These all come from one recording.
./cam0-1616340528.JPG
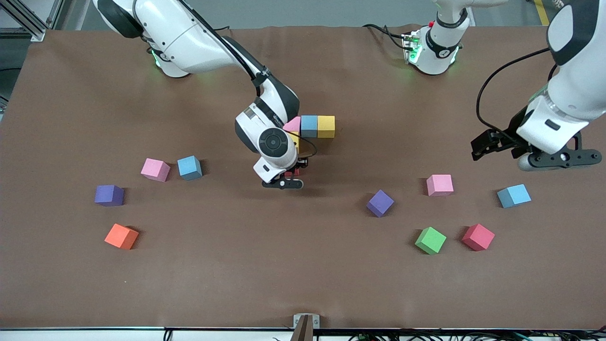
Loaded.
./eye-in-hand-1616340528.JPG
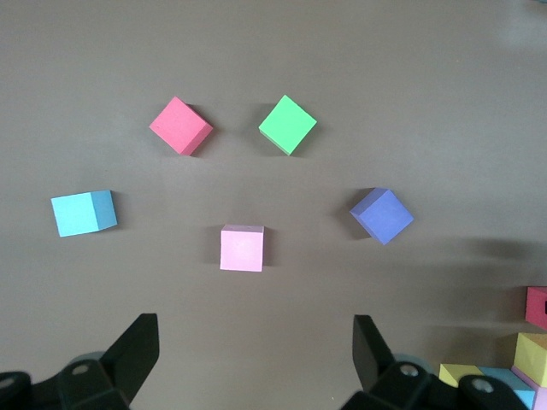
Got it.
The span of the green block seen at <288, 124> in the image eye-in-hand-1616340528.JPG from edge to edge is 6.1 centimetres.
